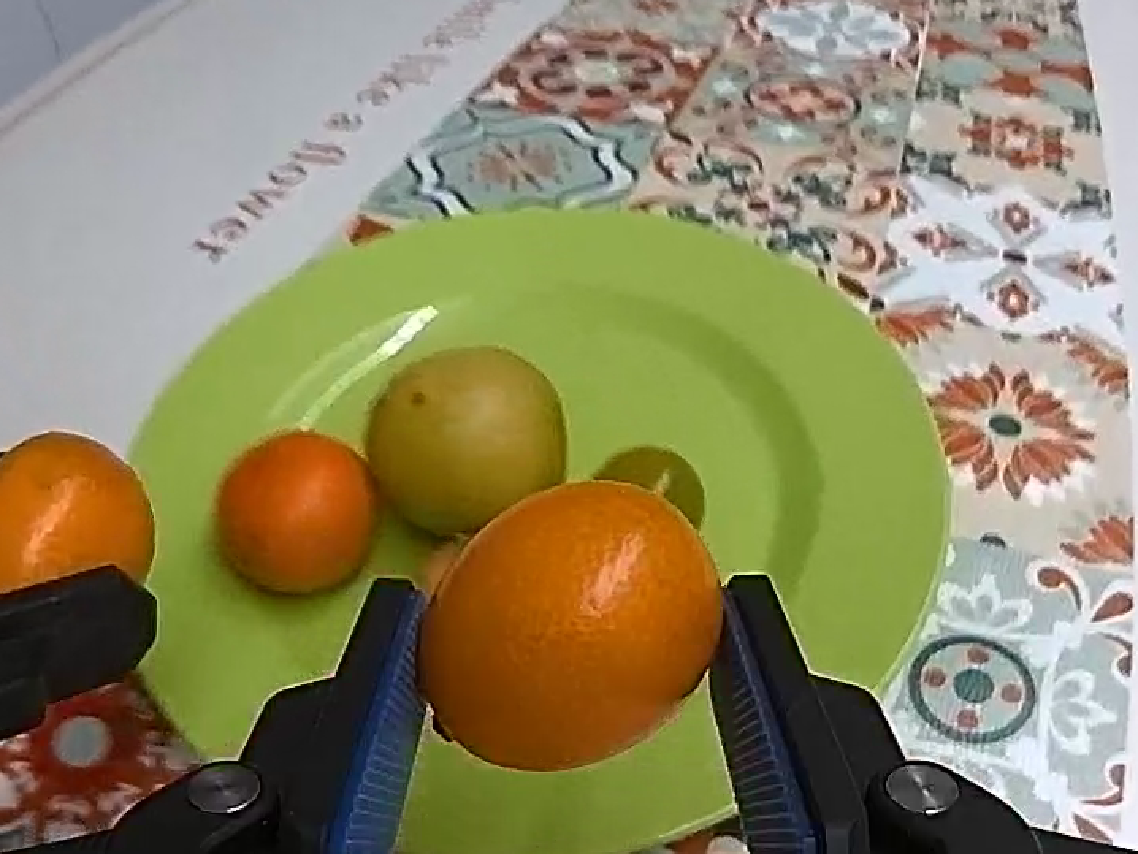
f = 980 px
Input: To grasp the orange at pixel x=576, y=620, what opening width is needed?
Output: about 3.6 cm
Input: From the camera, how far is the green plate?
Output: about 29.8 cm
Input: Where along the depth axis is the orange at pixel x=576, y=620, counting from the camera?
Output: about 9.9 cm
